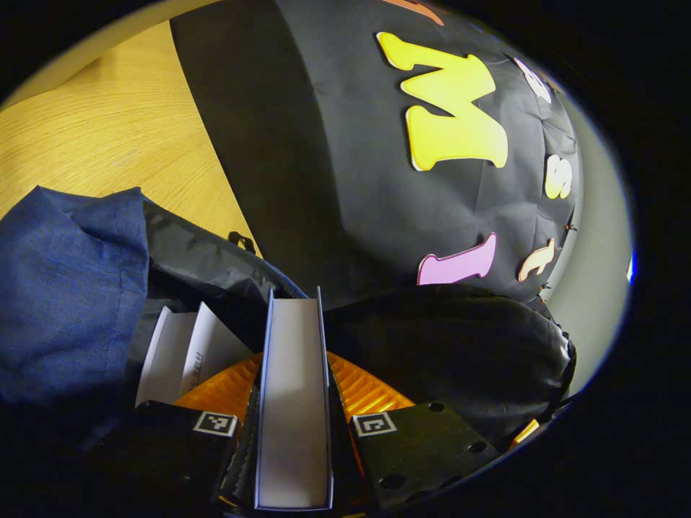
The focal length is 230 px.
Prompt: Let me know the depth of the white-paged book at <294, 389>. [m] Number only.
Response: 0.097

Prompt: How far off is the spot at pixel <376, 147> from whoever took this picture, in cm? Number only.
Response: 33.9

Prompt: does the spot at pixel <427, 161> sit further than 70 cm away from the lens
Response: No

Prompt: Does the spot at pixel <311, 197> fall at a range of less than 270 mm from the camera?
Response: No

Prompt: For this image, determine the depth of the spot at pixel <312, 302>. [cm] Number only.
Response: 15.5

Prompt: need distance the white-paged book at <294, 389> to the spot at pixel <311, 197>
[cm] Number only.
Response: 32.9

